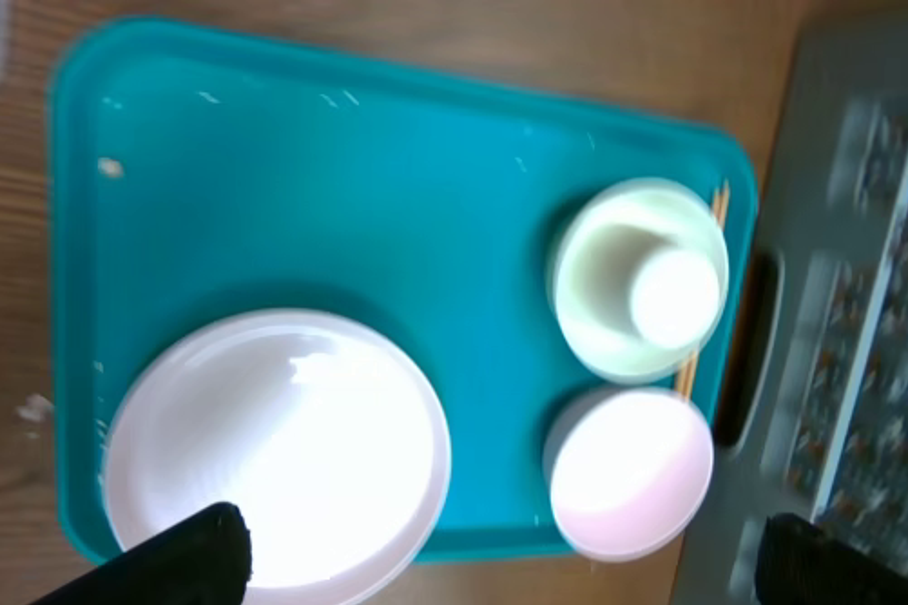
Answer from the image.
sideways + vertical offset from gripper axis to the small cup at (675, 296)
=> right by 3.6 in, down by 2.0 in
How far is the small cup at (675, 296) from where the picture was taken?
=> ~12.5 in
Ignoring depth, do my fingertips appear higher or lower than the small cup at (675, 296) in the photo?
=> lower
